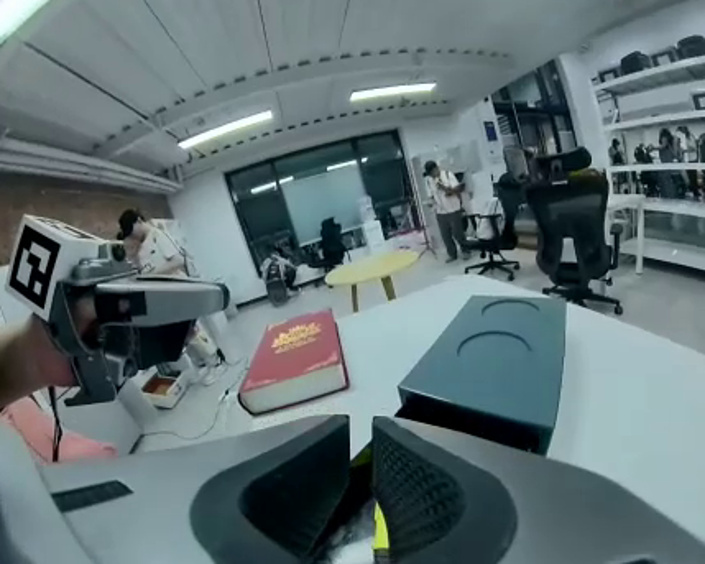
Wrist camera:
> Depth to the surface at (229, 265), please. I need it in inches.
That's 178.8 inches.
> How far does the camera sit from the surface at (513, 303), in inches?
13.3 inches.
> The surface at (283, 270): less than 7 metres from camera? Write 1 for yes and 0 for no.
1
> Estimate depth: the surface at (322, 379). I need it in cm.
The camera is 37.5 centimetres from the surface at (322, 379).
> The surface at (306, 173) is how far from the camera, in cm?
The surface at (306, 173) sits about 460.0 centimetres away.
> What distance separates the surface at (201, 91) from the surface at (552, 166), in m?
The distance is about 3.307 metres.
